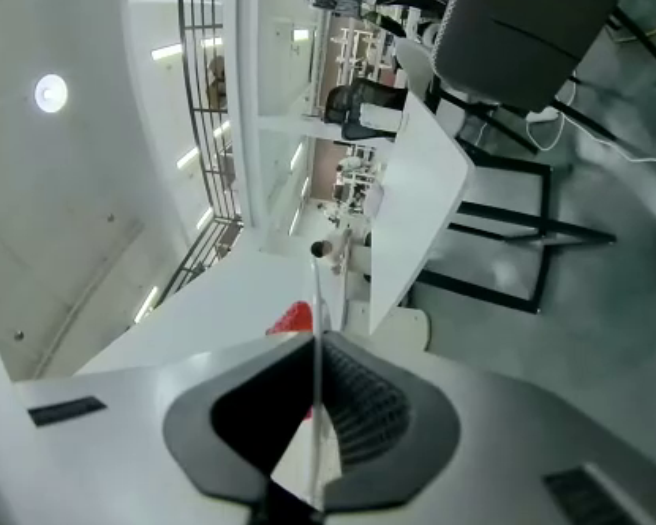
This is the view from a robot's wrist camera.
Give me the depth of the spot at (150, 190).
About 4.82 metres from the camera.
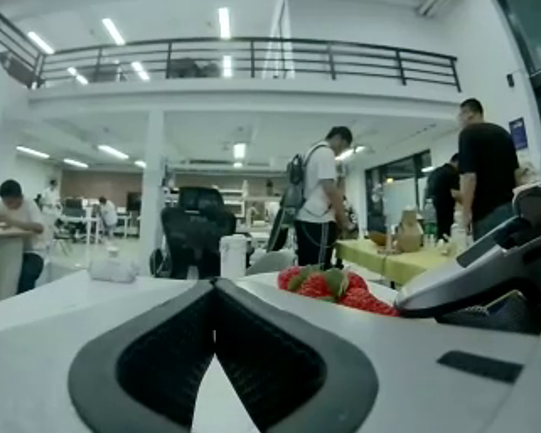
Give me the depth of the spot at (425, 4).
About 3.88 metres from the camera.
